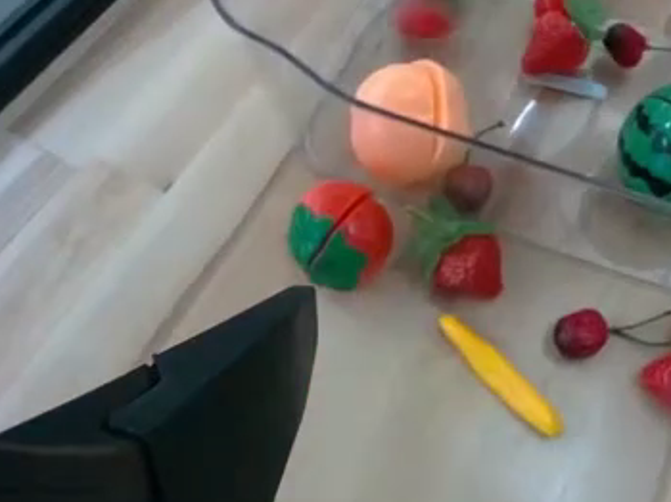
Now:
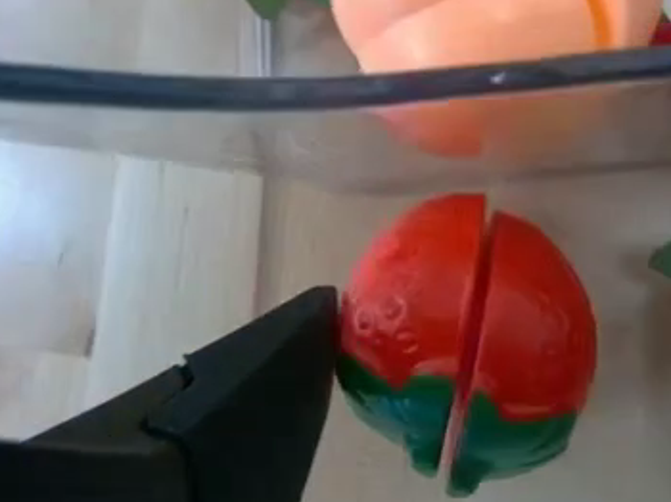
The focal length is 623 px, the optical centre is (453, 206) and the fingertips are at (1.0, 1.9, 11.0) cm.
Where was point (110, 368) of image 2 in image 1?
[171, 202]
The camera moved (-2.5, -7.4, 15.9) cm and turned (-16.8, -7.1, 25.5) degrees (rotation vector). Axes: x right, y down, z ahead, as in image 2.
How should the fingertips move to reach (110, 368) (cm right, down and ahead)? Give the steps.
In image 1: (171, 202)
Lens distortion: small
Without the rotation = (171, 202) rotated by (16.8, 7.1, -25.5) degrees = (239, 129)
Shift in y = 129 - 368 = -239 px
Pixels from centre = 129 - 206 = -77 px
Depth = (focal length × move down - pixels from centre × move ahead) / shift = (623 × (-7.4) - (-77) × 15.9) / (-239) = (-4610.2 - (-1224.3)) / (-239) = -3385.9 / (-239) = 14.2 cm
Right of the camera = (x - centre x) × depth / focal length = (110 - 453) × 14.2 / 623 = -7.8 cm
Down from the camera = (y - centre y) × depth / focal length = (368 - 206) × 14.2 / 623 = 3.7 cm
Offset = (right, down, depth) - fingertips = (-7.8, 3.7, 14.2) - (1.0, 1.9, 11.0) = (-8.8, 1.8, 3.2) cm
Between the fingers? no
